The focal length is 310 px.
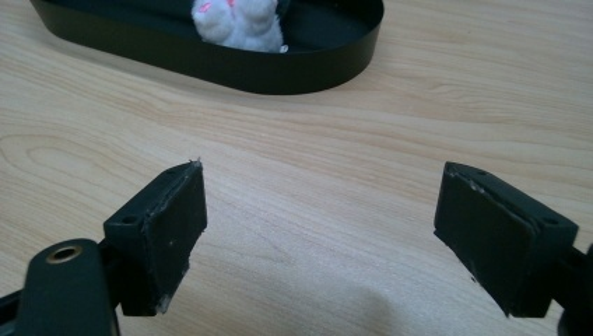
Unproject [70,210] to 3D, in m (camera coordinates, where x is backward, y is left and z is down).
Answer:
(-0.139, 0.104, 0.020)

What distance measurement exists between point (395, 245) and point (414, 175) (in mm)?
44

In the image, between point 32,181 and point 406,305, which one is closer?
point 406,305

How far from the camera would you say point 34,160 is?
0.157 metres

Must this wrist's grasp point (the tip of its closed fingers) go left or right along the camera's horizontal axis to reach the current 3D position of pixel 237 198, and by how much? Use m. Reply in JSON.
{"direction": "left", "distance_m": 0.037}

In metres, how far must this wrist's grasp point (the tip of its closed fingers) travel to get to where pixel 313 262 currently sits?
0.036

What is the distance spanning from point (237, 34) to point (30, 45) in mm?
173

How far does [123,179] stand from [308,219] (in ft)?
0.309

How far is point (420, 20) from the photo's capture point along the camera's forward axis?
278 millimetres

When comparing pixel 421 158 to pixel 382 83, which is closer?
pixel 421 158

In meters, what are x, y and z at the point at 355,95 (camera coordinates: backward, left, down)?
(-0.201, -0.040, -0.047)

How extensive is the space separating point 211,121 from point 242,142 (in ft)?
0.086

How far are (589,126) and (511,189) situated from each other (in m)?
0.178

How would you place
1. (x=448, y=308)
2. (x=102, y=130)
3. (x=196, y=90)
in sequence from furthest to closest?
(x=196, y=90) > (x=102, y=130) > (x=448, y=308)

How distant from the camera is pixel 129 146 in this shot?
0.544 feet

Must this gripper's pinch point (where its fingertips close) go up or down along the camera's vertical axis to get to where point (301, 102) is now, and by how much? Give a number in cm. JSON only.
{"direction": "up", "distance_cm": 4.8}

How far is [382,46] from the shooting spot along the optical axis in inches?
9.58

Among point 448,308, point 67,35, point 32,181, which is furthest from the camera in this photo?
point 67,35

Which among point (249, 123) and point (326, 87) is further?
point (326, 87)

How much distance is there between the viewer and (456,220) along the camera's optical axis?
82 millimetres

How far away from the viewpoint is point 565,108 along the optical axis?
201 millimetres

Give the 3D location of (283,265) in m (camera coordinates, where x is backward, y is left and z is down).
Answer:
(-0.126, 0.005, 0.041)

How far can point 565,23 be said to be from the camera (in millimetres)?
283

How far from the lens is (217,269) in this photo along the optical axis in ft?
0.408

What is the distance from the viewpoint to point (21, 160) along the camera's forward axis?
6.18 inches

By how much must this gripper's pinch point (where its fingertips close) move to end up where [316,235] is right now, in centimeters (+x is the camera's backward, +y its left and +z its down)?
(-2.3, 0.0, 2.4)

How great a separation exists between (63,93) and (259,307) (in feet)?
0.609
